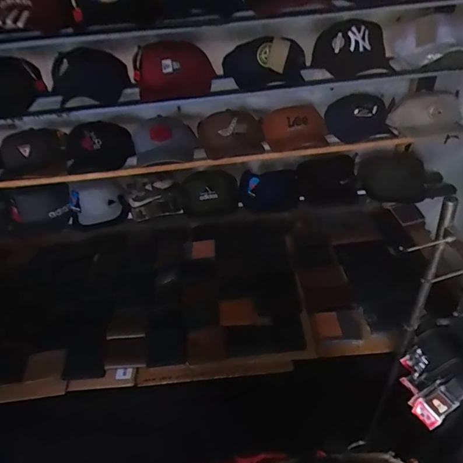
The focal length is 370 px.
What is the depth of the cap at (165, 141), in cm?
112.1
